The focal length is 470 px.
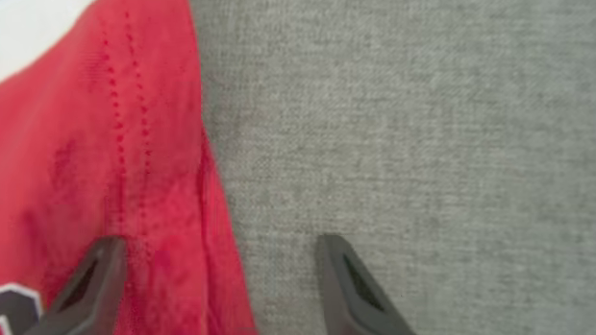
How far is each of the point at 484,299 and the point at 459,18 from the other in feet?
0.214

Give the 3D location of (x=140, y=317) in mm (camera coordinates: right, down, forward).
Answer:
(-33, 32, 96)

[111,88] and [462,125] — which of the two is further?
[462,125]

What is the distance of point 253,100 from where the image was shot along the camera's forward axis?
0.120m

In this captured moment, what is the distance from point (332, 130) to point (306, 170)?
0.038 feet

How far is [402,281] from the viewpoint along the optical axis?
10.9cm

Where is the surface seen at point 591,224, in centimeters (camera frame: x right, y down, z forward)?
(6.1, 1.2, 11.3)

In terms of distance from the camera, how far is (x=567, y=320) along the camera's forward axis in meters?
0.108

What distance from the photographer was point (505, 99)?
119mm

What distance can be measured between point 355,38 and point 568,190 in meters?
0.058

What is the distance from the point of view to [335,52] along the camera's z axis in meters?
0.123

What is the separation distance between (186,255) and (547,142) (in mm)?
83

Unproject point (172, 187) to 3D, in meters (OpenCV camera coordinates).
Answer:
(-0.028, 0.004, 0.103)

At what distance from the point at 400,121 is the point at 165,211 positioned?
5.8cm

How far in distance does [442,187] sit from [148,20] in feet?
0.240

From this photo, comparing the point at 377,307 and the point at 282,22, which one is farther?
the point at 282,22

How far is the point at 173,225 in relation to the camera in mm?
102

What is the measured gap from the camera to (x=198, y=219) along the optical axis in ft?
0.343

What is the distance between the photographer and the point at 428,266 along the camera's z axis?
0.361ft

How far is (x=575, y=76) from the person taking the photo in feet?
0.397

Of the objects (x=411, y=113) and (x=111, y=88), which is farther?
(x=411, y=113)
